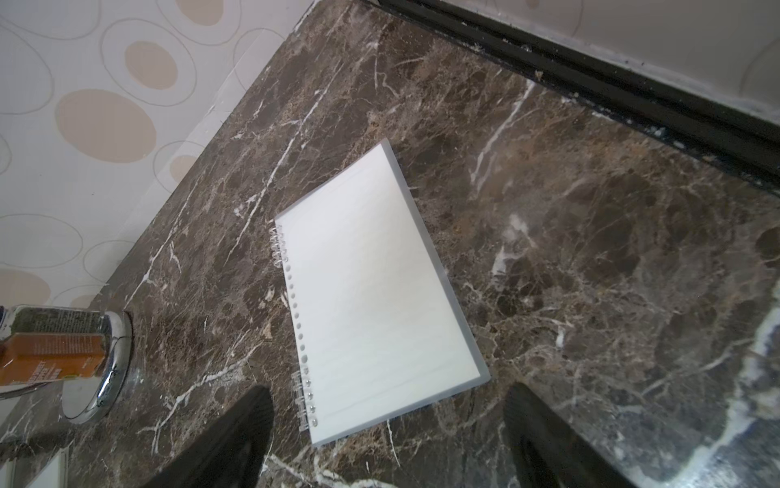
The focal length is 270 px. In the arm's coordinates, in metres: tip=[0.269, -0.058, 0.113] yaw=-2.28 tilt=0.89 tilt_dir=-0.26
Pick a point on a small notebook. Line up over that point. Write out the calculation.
Small notebook: at (376, 287)
Spot straight below the gripper: (463, 368)
Gap right in the picture ≈ -0.072 m
Gap up in the picture ≈ 0.056 m
Picture right, in the arm's axes = (cos(yaw), sin(yaw)) = (cos(-2.28), sin(-2.28)) = (-0.651, -0.759)
Picture up, in the arm's axes = (-sin(yaw), cos(yaw)) = (0.759, -0.651)
Move = gap right × picture right + gap up × picture up = -0.072 × (-0.651, -0.759) + 0.056 × (0.759, -0.651) = (0.089, 0.018) m
Goal = tip + move = (0.269, -0.058) + (0.089, 0.018) = (0.358, -0.040) m
Distance to move = √(0.089² + 0.018²) = 0.091 m
Lined up before the move (within 0.02 m)? 0.091 ≥ 0.02, so no
